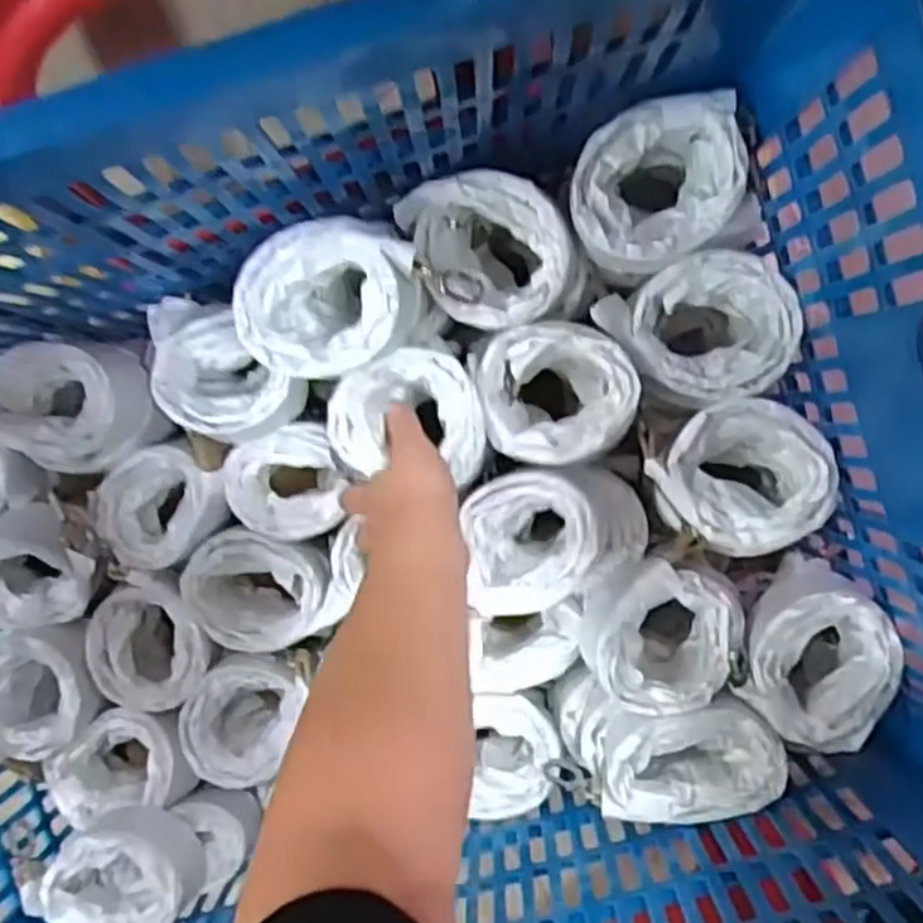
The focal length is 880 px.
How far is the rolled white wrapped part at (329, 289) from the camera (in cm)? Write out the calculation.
Opposite edges: (232, 301), (428, 301)
Physical span: about 12.2 cm
Span in the image = 428 - 232 = 196 px
Distance = focal length * physical span / span in the image = 880 * 12.2 / 196 = 54.8 cm
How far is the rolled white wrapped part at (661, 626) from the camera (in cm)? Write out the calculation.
Opposite edges: (578, 635), (744, 635)
Physical span: about 11.3 cm
Span in the image = 744 - 578 = 166 px
Distance = focal length * physical span / span in the image = 880 * 11.3 / 166 = 59.9 cm
